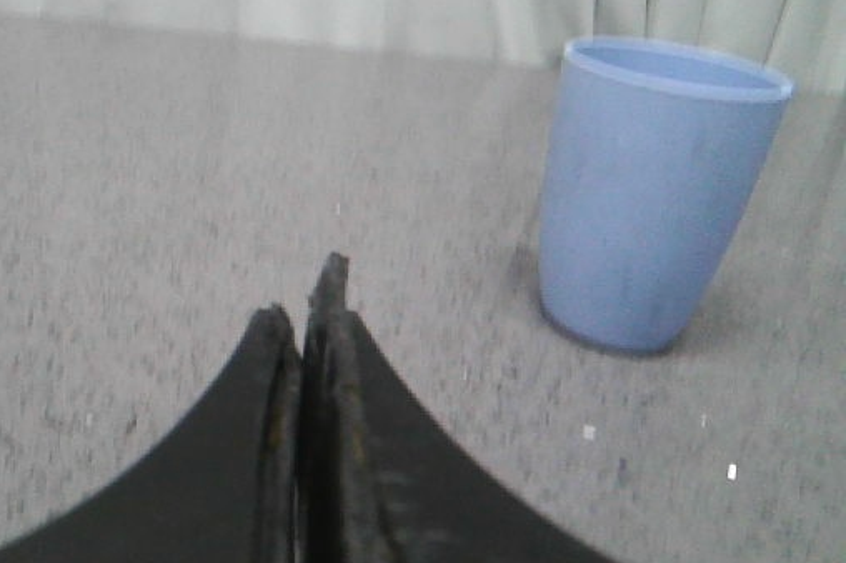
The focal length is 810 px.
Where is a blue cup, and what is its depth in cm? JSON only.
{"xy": [666, 127], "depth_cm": 27.3}
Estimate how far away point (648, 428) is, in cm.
27.3
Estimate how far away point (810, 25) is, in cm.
79.8
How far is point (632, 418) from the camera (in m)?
0.277
